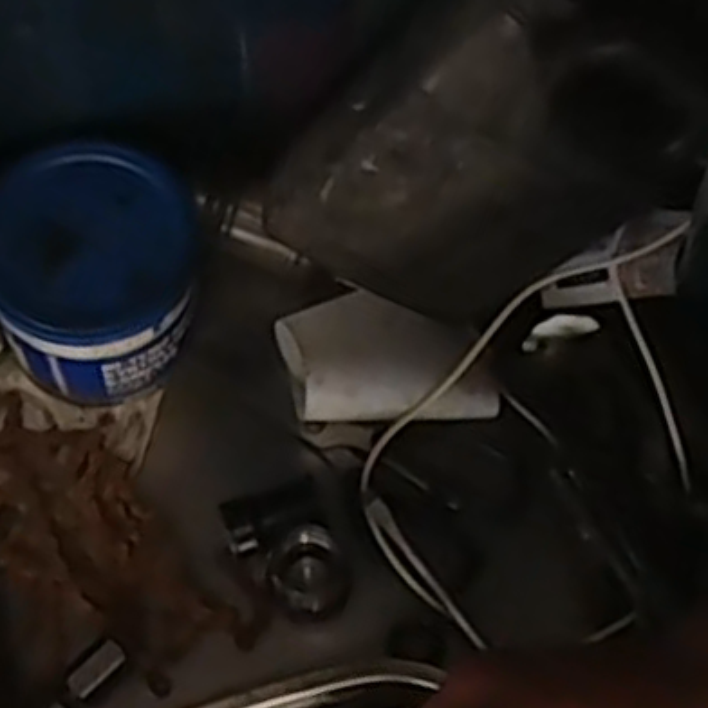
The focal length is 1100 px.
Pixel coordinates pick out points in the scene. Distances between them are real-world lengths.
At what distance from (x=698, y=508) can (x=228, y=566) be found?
0.740 feet

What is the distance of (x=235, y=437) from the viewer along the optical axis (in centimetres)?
56.8

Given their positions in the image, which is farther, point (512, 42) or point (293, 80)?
point (293, 80)

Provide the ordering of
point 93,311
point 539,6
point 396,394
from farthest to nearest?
point 396,394
point 93,311
point 539,6

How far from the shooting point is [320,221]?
20.55 inches

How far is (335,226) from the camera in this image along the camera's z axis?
52.3 centimetres

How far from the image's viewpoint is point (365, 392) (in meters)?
0.54

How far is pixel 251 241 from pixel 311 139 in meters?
0.09

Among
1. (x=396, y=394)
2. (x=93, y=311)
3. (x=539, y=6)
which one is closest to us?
(x=539, y=6)

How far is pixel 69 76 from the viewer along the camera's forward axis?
502 mm

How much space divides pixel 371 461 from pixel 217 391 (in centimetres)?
9.0

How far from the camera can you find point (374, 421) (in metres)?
0.56

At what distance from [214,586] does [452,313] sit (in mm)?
186

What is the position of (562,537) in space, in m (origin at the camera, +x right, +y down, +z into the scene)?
(0.099, 0.087, 0.526)

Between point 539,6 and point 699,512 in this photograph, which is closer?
point 539,6

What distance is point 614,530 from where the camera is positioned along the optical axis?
519mm

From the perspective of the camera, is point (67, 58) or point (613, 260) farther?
point (613, 260)

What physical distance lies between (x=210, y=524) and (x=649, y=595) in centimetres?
21.2

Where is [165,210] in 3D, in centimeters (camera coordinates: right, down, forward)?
(-9.0, -6.8, 51.9)

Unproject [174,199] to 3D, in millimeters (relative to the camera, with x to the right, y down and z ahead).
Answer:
(-86, -74, 522)

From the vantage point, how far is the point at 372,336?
56.3 cm

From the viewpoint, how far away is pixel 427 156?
0.47 metres

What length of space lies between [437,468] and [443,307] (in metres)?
0.08
